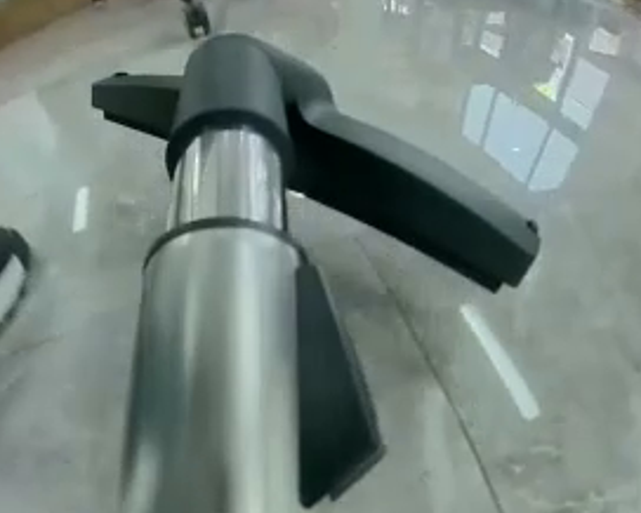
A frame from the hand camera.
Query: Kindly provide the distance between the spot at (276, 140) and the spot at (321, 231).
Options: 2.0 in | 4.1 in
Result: 4.1 in
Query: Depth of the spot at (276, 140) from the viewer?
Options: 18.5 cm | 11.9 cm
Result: 11.9 cm
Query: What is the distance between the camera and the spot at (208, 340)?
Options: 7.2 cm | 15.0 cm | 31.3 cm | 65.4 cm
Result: 7.2 cm
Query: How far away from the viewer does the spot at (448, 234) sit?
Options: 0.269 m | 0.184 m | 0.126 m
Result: 0.126 m
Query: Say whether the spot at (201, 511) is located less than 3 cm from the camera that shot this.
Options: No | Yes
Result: No
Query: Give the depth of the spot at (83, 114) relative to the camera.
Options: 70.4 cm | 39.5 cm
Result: 39.5 cm
